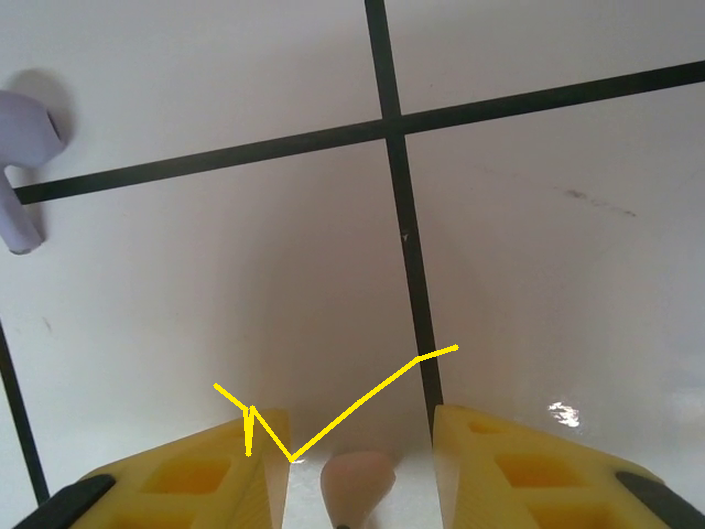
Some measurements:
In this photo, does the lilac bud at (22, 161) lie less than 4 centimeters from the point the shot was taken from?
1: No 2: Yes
1
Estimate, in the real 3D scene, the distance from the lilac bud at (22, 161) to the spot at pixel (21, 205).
0.9 centimeters
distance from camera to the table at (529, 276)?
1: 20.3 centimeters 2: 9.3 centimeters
2
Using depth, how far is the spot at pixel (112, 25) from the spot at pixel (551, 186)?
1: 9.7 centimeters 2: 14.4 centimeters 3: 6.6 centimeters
1
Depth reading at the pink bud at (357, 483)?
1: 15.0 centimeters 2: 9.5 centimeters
2
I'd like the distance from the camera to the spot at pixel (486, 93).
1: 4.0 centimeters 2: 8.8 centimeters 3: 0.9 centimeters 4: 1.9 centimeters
2
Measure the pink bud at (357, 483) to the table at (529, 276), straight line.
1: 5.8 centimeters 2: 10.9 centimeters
1
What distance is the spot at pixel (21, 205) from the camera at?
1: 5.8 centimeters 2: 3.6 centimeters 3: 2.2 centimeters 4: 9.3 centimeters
4
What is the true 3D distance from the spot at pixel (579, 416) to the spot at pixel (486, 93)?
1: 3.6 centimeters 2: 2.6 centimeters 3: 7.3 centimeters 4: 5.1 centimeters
3
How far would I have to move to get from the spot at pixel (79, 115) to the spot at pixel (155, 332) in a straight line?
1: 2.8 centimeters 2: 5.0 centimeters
2
